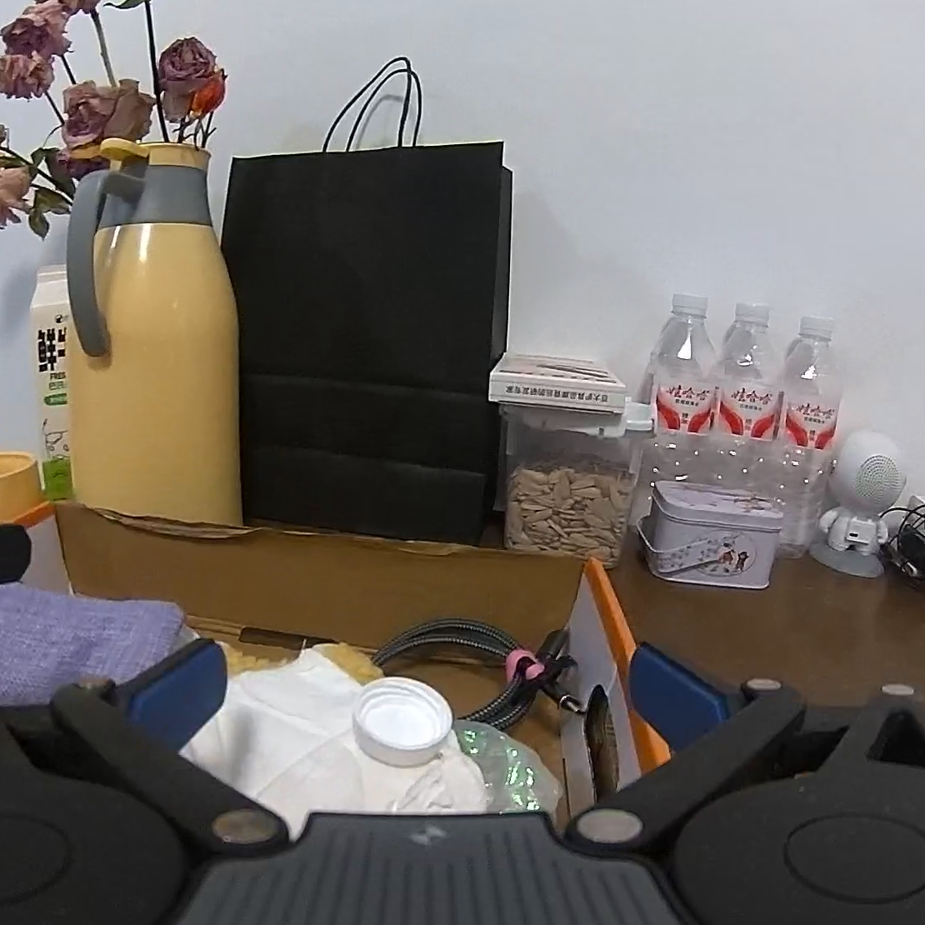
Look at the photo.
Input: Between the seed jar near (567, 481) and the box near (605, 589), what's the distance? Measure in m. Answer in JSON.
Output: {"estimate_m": 0.200}
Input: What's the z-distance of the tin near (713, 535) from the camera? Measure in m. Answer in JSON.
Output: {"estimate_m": 0.444}
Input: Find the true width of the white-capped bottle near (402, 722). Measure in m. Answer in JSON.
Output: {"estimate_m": 0.030}
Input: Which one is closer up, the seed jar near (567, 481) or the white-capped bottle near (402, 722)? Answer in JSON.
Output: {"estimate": "white-capped bottle"}
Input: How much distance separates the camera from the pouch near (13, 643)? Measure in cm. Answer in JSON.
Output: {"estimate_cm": 21.4}
